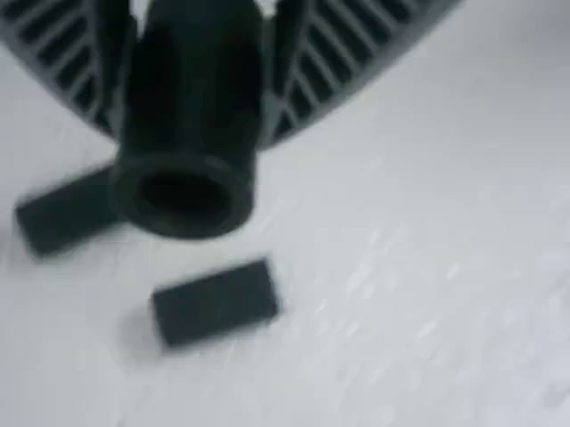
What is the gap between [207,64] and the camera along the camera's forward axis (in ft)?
0.255

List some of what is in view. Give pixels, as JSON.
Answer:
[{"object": "black sleeve", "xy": [178, 169]}]

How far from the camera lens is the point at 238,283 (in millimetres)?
223

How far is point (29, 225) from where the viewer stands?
21.7cm

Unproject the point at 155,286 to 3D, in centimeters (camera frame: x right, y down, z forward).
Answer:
(-8.1, 5.1, 26.3)

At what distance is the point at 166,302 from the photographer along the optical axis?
22.5cm

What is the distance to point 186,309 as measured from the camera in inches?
8.85

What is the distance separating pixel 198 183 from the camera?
88mm

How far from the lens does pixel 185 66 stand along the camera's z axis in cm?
7.7

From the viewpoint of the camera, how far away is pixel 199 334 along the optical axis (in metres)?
0.227
